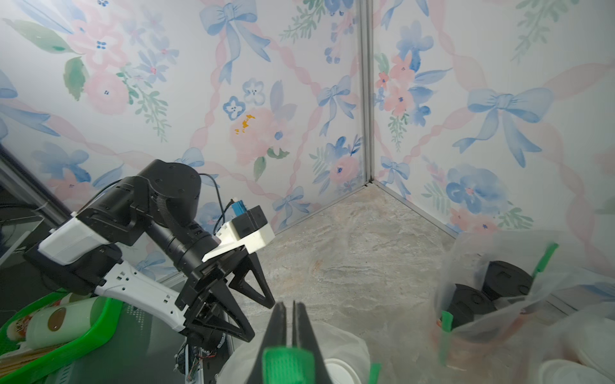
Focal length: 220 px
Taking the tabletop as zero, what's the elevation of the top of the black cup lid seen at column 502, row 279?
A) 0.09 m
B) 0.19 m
B)
